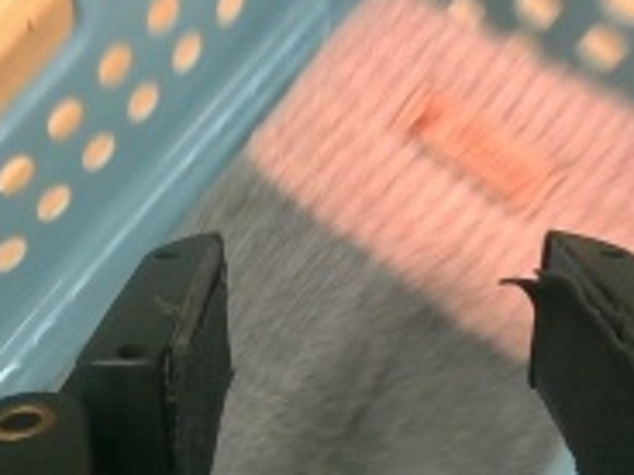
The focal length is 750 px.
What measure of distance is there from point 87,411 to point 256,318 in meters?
0.106

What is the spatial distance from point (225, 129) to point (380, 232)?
49 mm

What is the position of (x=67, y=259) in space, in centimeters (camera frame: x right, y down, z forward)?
(-6.0, 0.6, 18.2)

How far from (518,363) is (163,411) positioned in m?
0.117

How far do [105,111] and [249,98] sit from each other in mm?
43

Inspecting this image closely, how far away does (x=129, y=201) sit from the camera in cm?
18.9

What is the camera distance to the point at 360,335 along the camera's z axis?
17.9 cm

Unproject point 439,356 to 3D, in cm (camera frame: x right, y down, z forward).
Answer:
(2.9, 2.9, 17.7)

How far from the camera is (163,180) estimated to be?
7.55 inches

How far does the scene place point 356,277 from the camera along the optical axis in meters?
0.183

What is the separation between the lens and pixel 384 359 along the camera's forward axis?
178mm

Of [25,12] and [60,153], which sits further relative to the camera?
[25,12]

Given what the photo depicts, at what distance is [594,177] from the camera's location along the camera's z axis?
17.6cm

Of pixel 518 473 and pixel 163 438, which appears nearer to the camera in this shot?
pixel 163 438

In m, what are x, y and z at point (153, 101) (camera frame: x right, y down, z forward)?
(-0.038, -0.031, 0.178)

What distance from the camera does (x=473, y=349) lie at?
176 mm

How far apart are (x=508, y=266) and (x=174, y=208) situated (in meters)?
0.084

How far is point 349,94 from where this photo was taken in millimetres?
194

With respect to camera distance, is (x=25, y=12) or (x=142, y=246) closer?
(x=142, y=246)

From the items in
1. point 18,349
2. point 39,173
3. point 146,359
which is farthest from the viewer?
point 18,349

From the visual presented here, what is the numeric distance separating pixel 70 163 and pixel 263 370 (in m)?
0.064

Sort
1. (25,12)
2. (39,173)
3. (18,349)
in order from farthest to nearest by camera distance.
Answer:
(25,12) > (18,349) > (39,173)

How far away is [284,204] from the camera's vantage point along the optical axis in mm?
189
